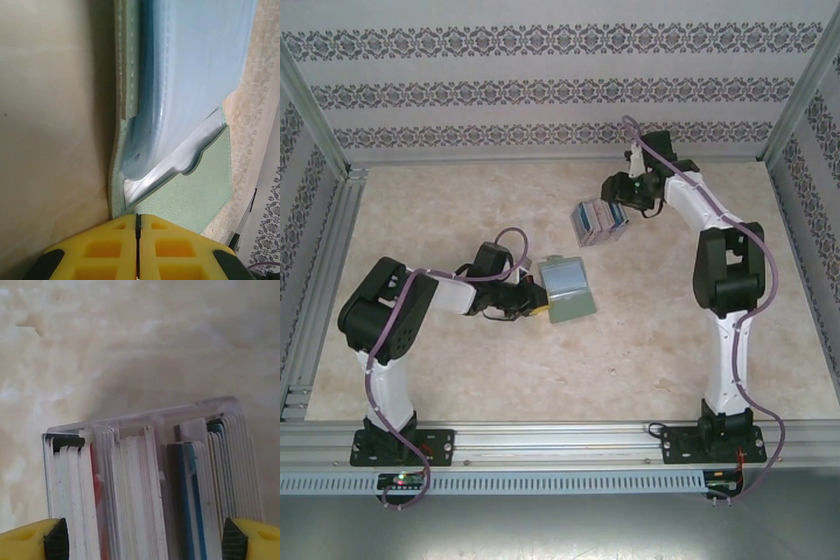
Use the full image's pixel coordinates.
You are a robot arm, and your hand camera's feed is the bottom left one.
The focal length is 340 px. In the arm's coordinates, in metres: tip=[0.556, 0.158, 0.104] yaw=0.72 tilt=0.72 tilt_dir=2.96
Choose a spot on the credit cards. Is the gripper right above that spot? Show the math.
Credit cards: pixel (145, 490)
Going straight down, the gripper lands at: (186, 514)
Offset right in the picture ≈ -0.015 m
Offset up in the picture ≈ 0.008 m
Picture right, in the arm's axes = (cos(yaw), sin(yaw)) = (cos(0.72), sin(0.72)) = (0.752, 0.659)
Picture up, in the arm's axes = (-sin(yaw), cos(yaw)) = (-0.659, 0.752)
Move = offset right × picture right + offset up × picture up = -0.015 × (0.752, 0.659) + 0.008 × (-0.659, 0.752) = (-0.017, -0.004) m
New position = tip + move = (0.556, 0.158) + (-0.017, -0.004) = (0.539, 0.154) m
Length of the move = √((-0.017)² + (-0.004)²) = 0.017 m
Lined up (within 0.02 m)? 0.017 < 0.02, so yes
